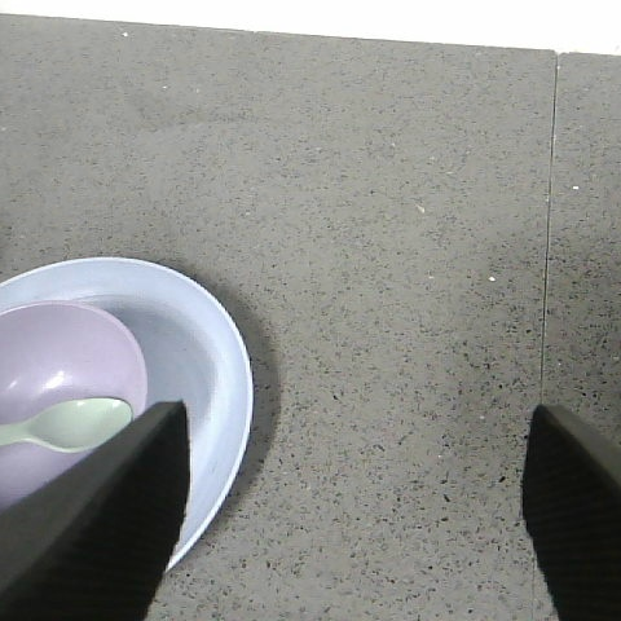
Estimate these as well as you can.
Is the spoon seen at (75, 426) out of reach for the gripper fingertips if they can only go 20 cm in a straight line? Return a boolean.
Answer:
true
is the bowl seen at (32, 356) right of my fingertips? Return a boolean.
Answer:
false
